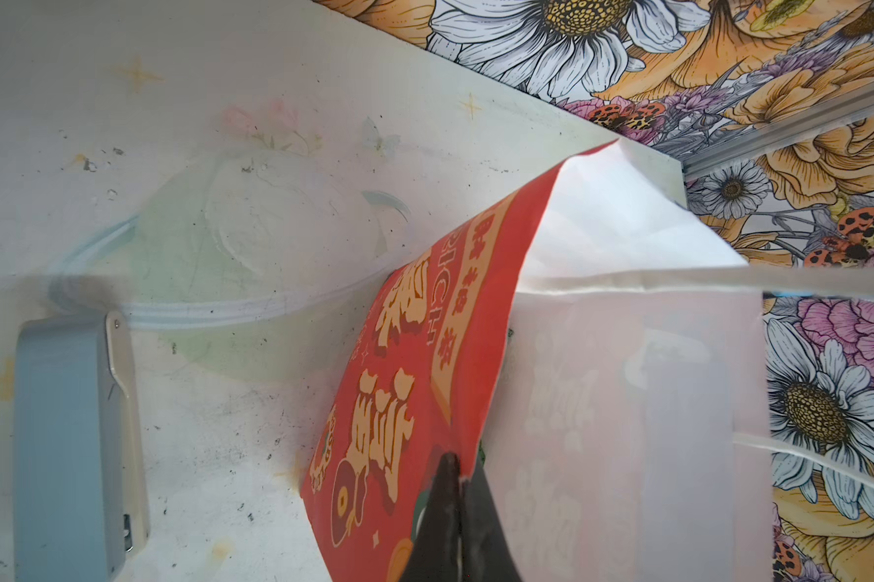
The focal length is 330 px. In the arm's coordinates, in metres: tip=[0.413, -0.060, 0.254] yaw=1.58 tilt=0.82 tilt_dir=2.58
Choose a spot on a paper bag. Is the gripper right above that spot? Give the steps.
Paper bag: at (409, 389)
Where the gripper would land: (413, 449)
Error right in the image ≈ 0.003 m
Error up in the image ≈ 0.019 m
Image right, in the arm's axes = (cos(yaw), sin(yaw)) = (cos(1.58), sin(1.58)) = (-0.009, 1.000)
Image up, in the arm's axes = (-sin(yaw), cos(yaw)) = (-1.000, -0.009)
Move = error right · image right + error up · image up = 0.003 · (-0.009, 1.000) + 0.019 · (-1.000, -0.009) = (-0.019, 0.003) m
Goal = tip + move = (0.413, -0.060) + (-0.019, 0.003) = (0.394, -0.057) m
Distance to move = √((-0.019)² + 0.003²) = 0.019 m
Lined up (within 0.02 m)? 0.019 < 0.02, so yes
